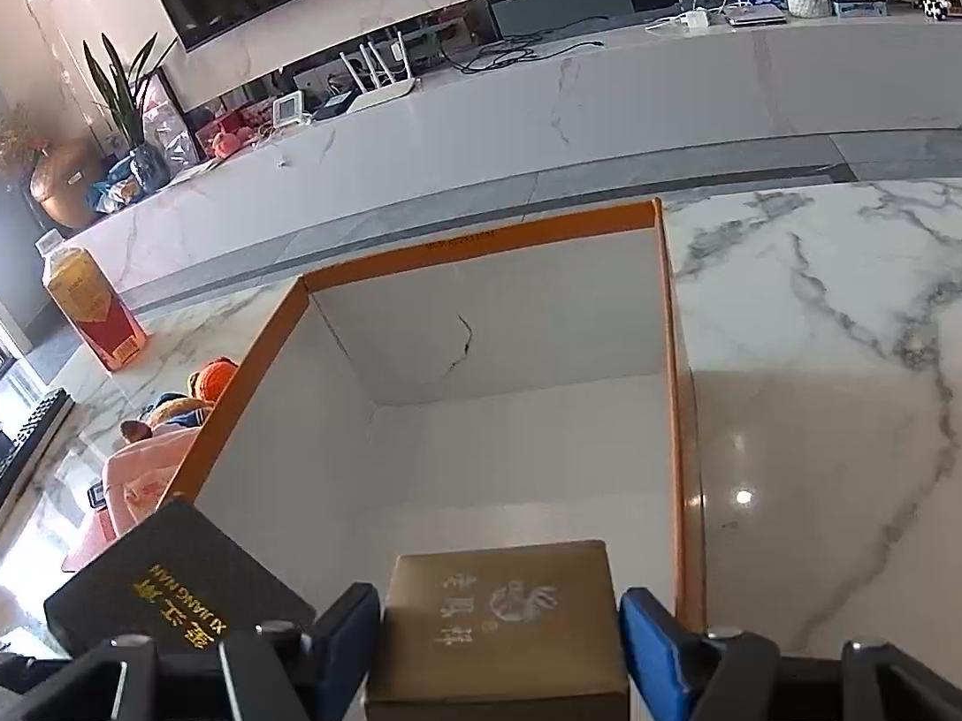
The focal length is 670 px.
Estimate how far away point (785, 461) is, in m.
0.316
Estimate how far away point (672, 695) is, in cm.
9.1
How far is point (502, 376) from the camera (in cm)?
39.5
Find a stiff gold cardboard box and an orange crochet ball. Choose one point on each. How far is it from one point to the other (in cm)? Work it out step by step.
Stiff gold cardboard box: pixel (500, 663), depth ≈ 11.1 cm
Orange crochet ball: pixel (205, 379), depth ≈ 49.3 cm
Offset across the image ≈ 25.4 cm
Depth offset = 49.3 − 11.1 = 38.2 cm
Straight-line distance = √(offset across the image² + depth offset²) = √(25.4² + 38.2²) = 45.9 cm
